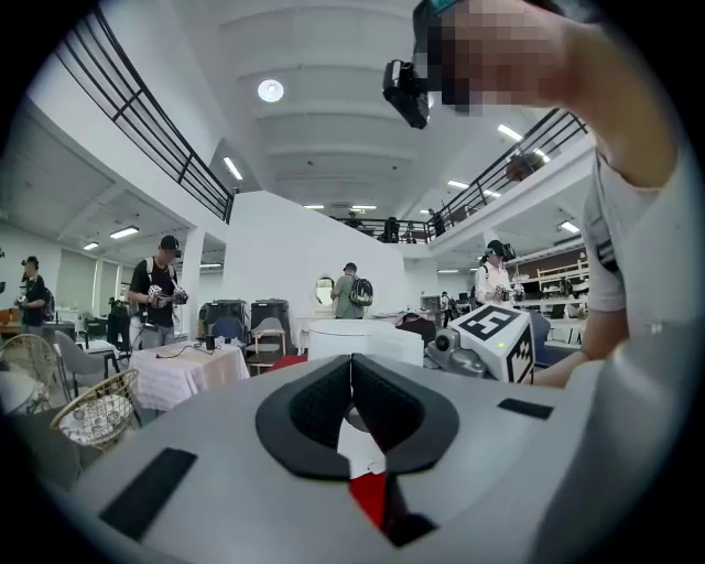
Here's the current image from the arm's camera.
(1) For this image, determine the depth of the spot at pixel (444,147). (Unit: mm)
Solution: ~3336 mm
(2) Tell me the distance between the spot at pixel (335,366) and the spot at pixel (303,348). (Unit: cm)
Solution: ~278.9 cm
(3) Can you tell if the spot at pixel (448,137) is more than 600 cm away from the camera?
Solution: no
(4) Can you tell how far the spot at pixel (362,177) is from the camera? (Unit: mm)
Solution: ~4758 mm
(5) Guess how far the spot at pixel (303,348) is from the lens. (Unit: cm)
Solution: ~254.5 cm
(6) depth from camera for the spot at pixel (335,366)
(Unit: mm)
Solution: ~92 mm
